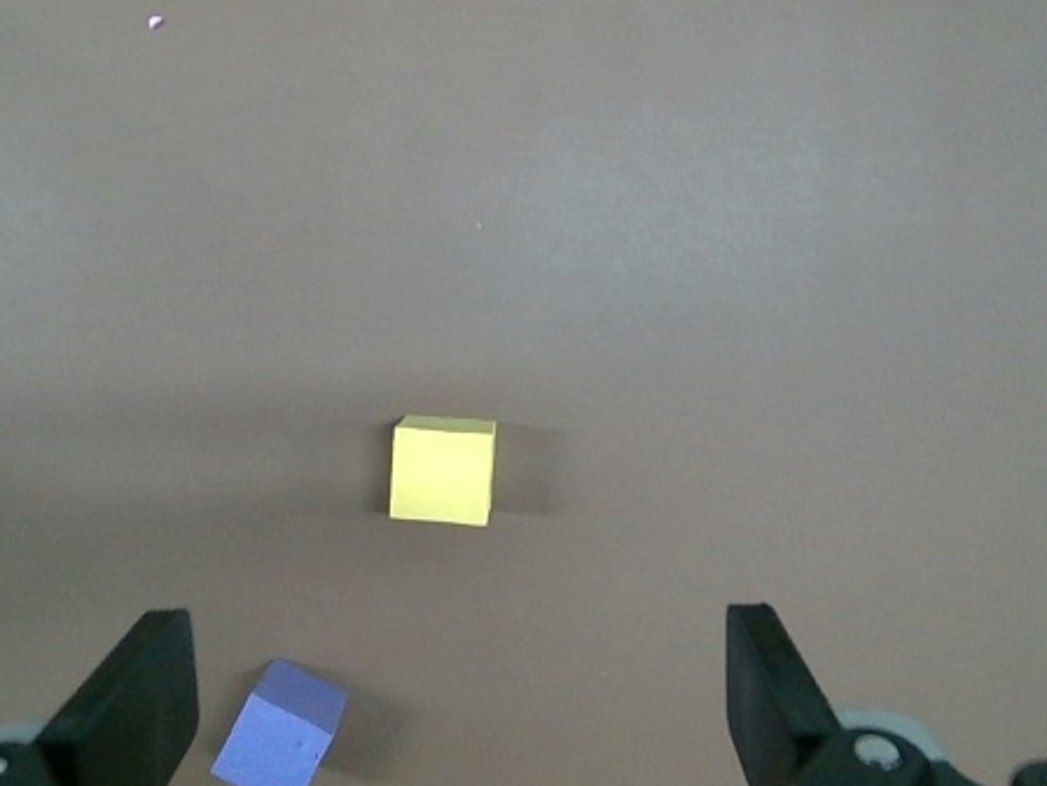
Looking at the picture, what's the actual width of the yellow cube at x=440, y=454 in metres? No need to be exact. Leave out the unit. 0.06
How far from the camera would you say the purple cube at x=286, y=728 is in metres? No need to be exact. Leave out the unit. 0.58
